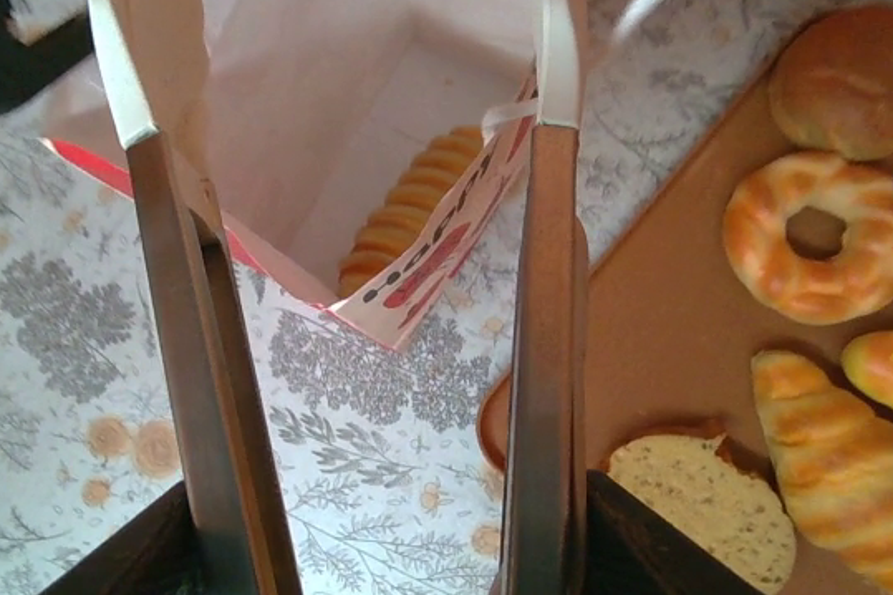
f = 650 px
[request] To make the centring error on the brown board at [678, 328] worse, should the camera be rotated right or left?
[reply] left
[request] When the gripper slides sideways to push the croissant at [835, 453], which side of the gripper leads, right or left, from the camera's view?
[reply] right
